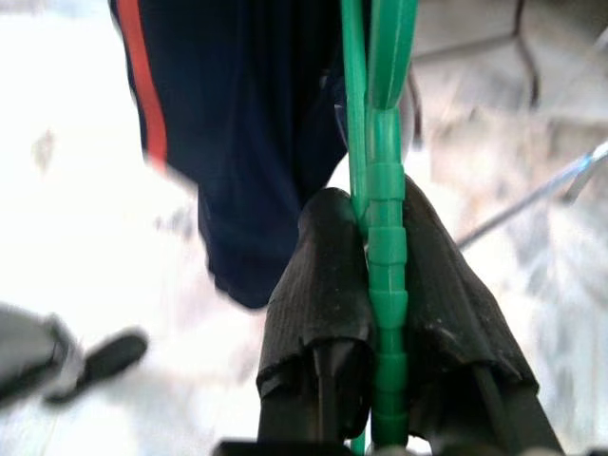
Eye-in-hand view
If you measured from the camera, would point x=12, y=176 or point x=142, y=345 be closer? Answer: Point x=142, y=345 sits closer.
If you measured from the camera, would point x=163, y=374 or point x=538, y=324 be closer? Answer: Point x=163, y=374 sits closer.
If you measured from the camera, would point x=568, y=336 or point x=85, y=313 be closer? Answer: Point x=85, y=313 sits closer.
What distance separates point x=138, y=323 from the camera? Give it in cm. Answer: I'd say 76.1 cm.
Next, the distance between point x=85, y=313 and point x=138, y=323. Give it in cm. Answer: Just about 10.6 cm.
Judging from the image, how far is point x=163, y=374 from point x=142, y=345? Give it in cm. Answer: roughly 7.0 cm
